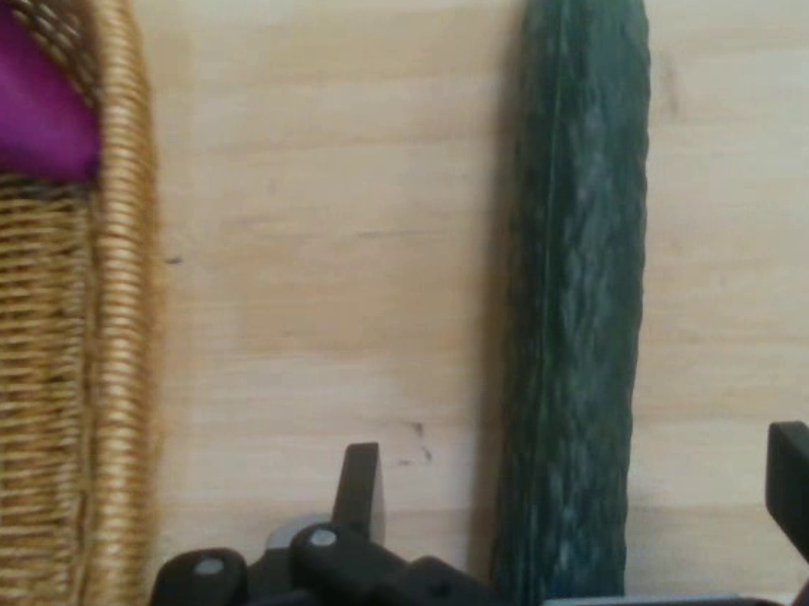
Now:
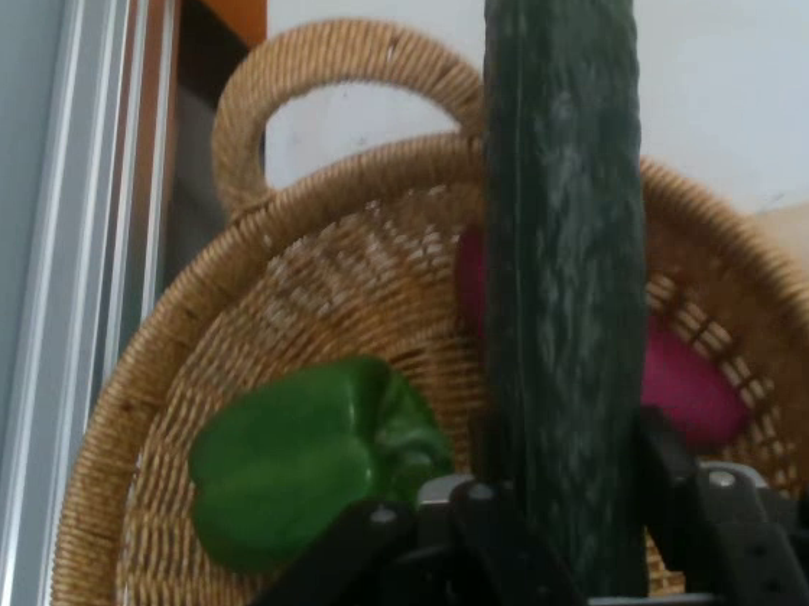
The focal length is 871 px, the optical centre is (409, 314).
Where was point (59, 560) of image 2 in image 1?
out of view
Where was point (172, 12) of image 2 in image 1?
out of view
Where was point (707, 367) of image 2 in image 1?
[63, 102]
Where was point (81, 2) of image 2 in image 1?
out of view
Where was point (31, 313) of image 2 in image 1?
out of view
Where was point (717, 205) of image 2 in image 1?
out of view
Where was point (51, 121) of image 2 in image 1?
out of view
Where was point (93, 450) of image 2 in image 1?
out of view
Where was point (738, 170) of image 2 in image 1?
out of view
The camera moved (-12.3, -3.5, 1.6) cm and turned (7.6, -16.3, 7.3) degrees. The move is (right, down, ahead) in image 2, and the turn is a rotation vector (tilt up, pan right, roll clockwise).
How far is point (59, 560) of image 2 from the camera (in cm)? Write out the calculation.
Same point in image 1: out of view, so can't triangulate
Depth ≈ 29.9 cm
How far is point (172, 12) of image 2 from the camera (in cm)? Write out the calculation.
Same point in image 1: out of view, so can't triangulate
Depth ≈ 65.7 cm
